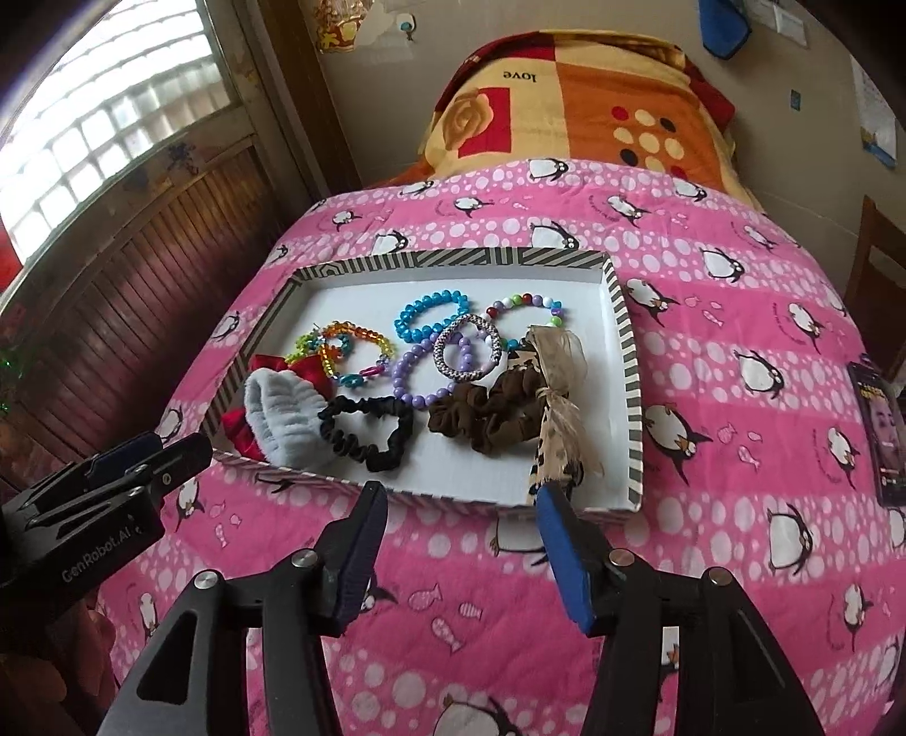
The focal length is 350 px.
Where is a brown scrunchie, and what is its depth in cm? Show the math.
Pixel: (498, 418)
Opposite edges: (480, 385), (500, 449)
Apparent size = sqrt((500 - 480)^2 + (449 - 385)^2) = 67 px
Physical size: about 4.4 cm
Depth = focal length * physical size / apparent size = 350 * 4.4 / 67 = 23.0 cm
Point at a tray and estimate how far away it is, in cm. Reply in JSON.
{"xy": [366, 292], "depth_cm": 34.4}
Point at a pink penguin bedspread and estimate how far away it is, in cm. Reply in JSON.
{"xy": [464, 640], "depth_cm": 16.2}
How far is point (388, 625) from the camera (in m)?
0.172
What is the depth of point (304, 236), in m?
0.434
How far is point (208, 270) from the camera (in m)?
0.459
